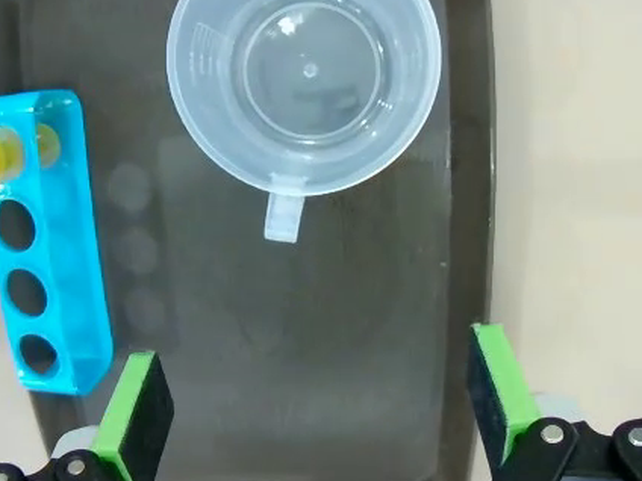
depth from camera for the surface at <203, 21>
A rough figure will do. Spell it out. Twenty centimetres
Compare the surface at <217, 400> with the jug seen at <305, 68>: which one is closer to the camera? The jug seen at <305, 68>
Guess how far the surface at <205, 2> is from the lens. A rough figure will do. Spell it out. Nineteen centimetres
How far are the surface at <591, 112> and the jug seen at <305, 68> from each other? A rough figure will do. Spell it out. Seventeen centimetres
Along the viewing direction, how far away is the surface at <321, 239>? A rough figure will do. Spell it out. Thirty-two centimetres
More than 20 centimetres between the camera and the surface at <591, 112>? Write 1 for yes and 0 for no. 1
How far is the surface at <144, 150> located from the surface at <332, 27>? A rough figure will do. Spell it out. Thirteen centimetres
